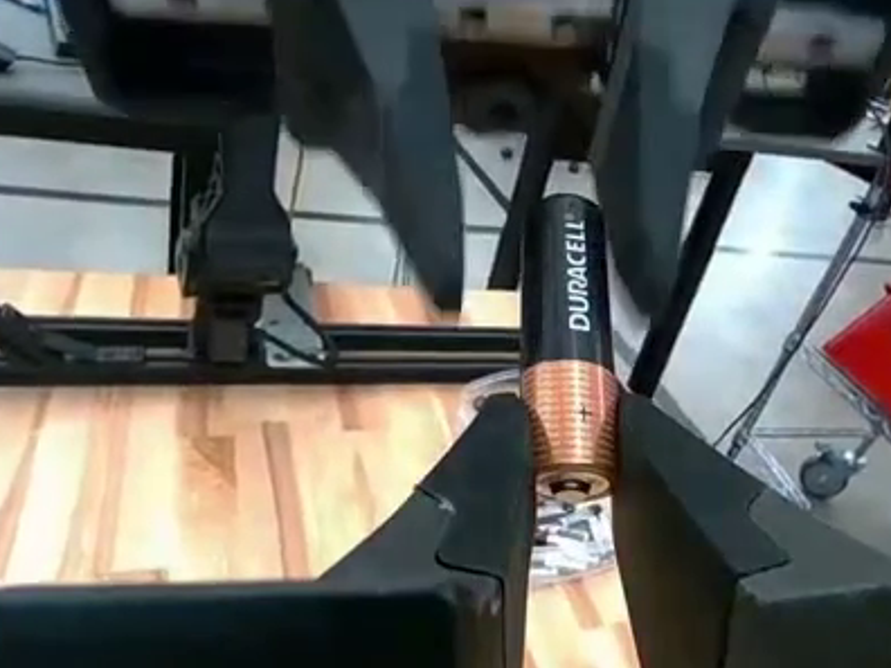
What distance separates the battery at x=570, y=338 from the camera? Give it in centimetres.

Estimated at 10.4 centimetres.

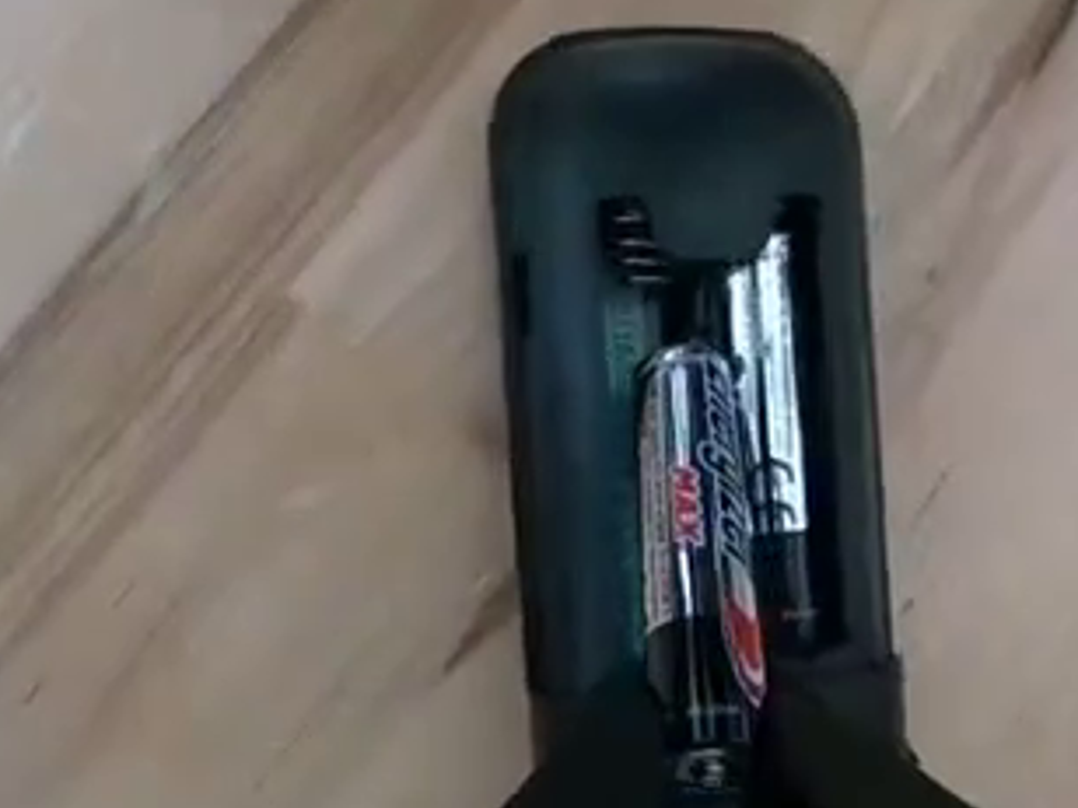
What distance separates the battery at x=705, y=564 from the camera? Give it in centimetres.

Estimated at 10.4 centimetres.

